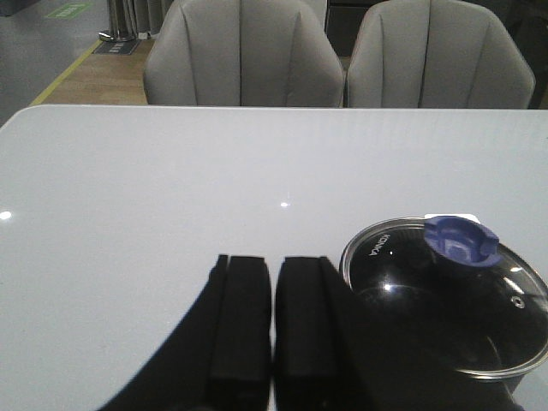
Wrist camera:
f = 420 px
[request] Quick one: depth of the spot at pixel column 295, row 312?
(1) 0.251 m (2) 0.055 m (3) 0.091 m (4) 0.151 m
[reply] (3)
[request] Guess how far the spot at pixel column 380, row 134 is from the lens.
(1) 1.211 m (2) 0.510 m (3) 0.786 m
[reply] (3)
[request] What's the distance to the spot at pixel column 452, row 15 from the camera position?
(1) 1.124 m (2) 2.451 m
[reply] (1)
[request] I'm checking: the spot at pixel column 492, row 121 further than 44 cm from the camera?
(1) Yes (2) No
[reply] (1)
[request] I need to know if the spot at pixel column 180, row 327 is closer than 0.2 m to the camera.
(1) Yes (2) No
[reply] (1)
